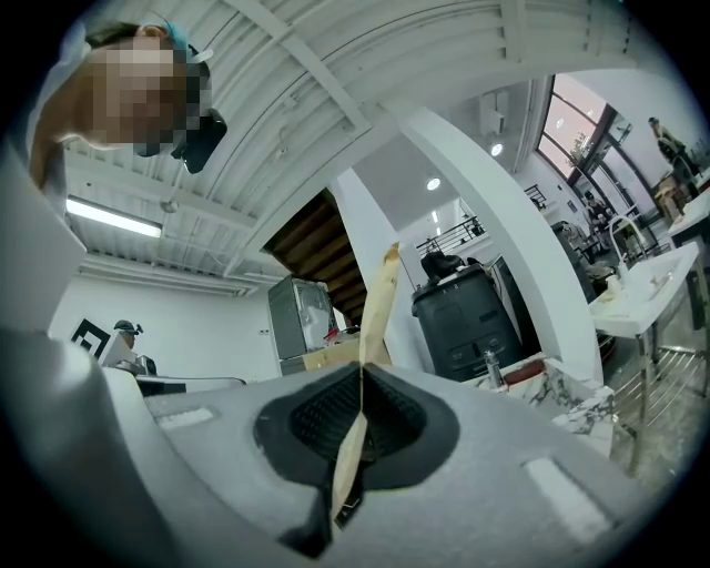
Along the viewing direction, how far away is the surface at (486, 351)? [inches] 32.0in.
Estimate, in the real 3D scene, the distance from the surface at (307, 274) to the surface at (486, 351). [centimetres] 249.0cm.
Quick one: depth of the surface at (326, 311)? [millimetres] 1913mm.
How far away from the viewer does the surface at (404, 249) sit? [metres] 2.496m.
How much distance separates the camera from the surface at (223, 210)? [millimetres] 1574mm.
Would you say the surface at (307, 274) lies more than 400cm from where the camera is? No.
